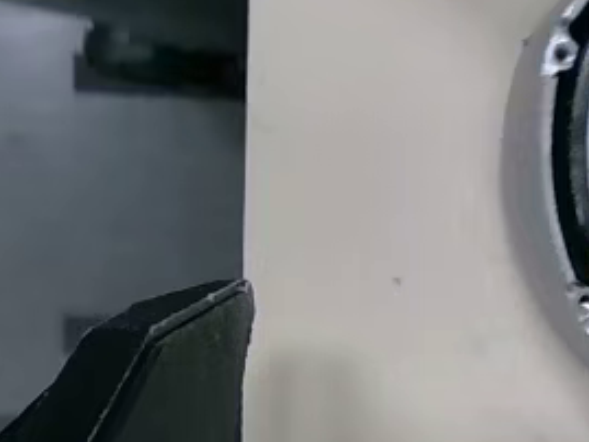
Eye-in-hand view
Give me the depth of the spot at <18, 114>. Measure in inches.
approx. 35.3 in
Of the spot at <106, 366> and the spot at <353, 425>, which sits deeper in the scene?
the spot at <353, 425>
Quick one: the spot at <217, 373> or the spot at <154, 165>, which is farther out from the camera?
the spot at <154, 165>
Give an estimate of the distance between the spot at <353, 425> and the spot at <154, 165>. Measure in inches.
approx. 29.5 in
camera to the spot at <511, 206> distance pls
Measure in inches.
approx. 5.8 in
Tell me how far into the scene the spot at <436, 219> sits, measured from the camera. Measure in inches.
approx. 5.9 in
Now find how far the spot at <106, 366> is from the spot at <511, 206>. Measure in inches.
approx. 3.5 in
